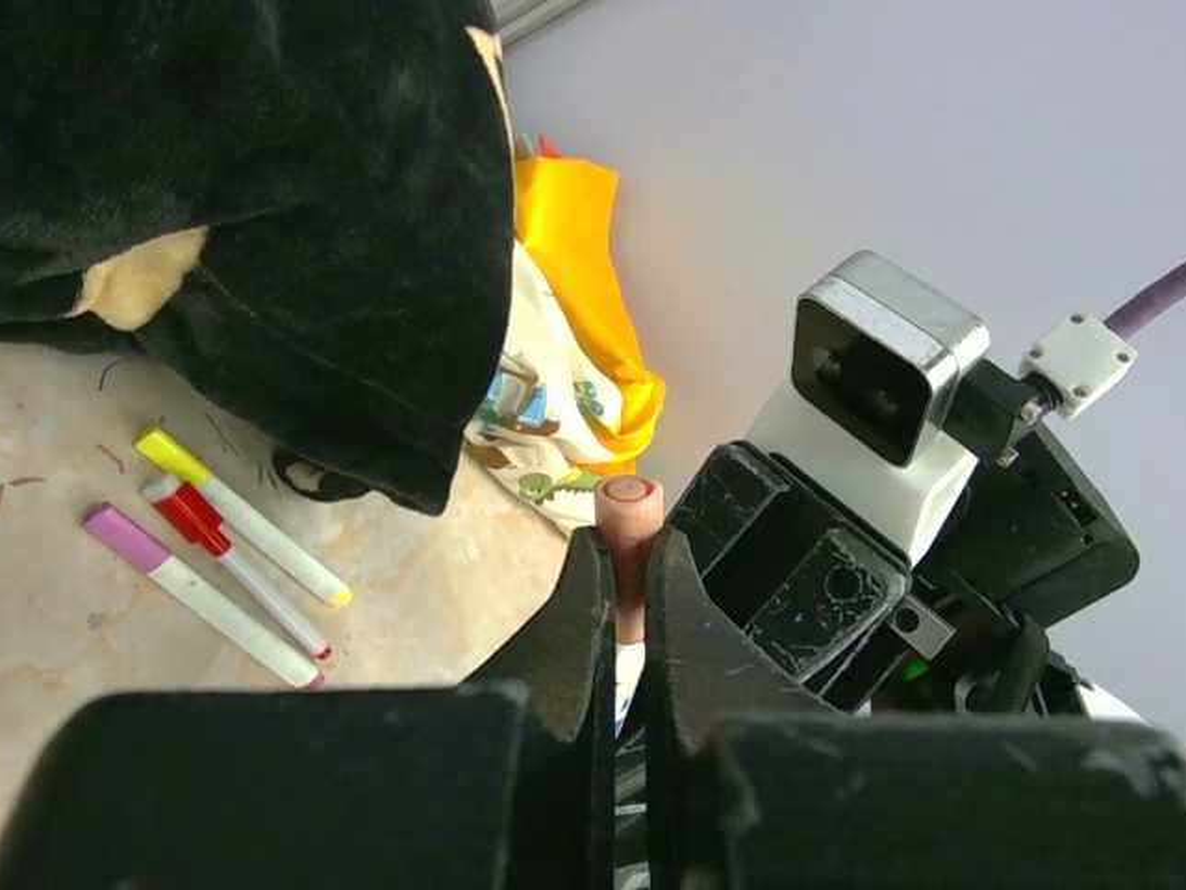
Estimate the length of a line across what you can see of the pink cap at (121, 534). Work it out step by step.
Actual span ≈ 3.1 cm
Edge pixels: (93, 512), (160, 565)
Span in the image = √((160 - 93)² + (565 - 512)²) = 85 px
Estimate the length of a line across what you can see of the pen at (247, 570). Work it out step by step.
Actual span ≈ 11.0 cm
Edge pixels: (158, 481), (331, 654)
Span in the image = √((331 - 158)² + (654 - 481)²) = 245 px
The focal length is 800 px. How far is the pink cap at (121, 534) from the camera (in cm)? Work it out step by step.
Distance = focal length · actual span / span in the image = 800 · 3.1 / 85 = 29.2 cm
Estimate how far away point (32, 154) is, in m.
0.19
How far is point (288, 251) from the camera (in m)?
0.26
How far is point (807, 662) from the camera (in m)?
0.19
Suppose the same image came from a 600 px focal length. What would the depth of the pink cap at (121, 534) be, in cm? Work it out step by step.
Distance = focal length · actual span / span in the image = 600 · 3.1 / 85 = 21.9 cm
